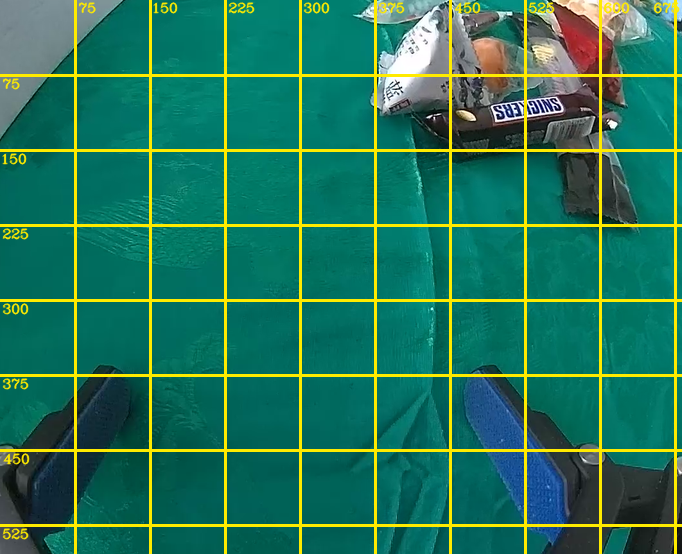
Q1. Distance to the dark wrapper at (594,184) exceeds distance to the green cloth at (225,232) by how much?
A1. 2.1 centimeters.

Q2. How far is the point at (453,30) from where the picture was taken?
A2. 14.9 centimeters.

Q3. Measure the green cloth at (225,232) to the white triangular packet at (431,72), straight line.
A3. 11.3 centimeters.

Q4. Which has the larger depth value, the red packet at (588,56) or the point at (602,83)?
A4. The point at (602,83).

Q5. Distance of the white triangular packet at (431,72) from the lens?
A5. 15.7 centimeters.

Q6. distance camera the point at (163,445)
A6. 10.0 centimeters.

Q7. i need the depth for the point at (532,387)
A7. 12.0 centimeters.

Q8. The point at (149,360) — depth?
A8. 11.2 centimeters.

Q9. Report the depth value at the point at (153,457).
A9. 9.8 centimeters.

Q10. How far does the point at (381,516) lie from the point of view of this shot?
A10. 9.8 centimeters.

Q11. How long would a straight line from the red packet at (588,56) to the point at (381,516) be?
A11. 23.6 centimeters.

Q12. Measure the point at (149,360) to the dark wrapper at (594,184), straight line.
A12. 20.0 centimeters.

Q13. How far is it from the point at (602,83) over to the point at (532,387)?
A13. 20.5 centimeters.

